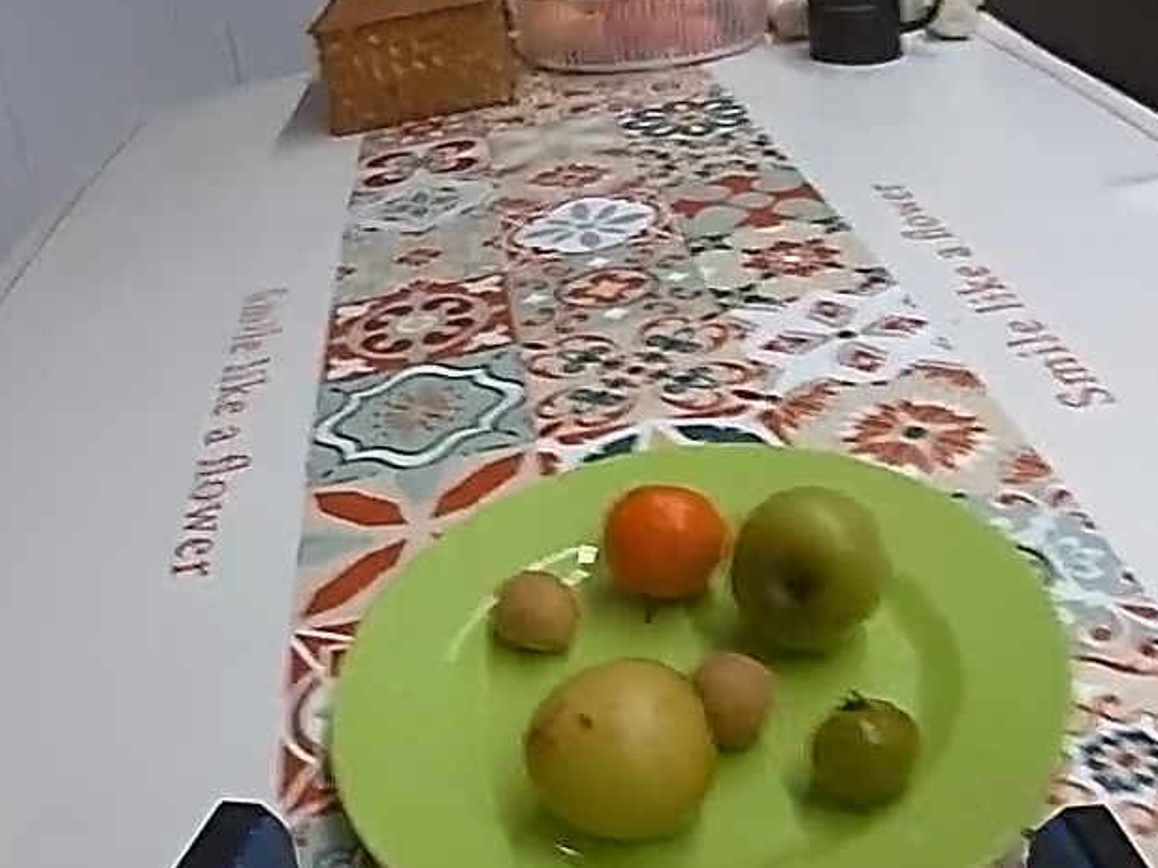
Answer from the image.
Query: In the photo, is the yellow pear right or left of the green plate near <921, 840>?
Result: left
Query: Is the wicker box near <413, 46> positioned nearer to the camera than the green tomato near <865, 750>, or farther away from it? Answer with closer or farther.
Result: farther
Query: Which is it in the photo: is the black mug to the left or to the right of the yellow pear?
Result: right
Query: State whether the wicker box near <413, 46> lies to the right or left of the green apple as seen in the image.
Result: left
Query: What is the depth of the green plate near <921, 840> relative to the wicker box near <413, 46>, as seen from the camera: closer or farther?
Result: closer
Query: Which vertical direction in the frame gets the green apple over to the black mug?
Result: up
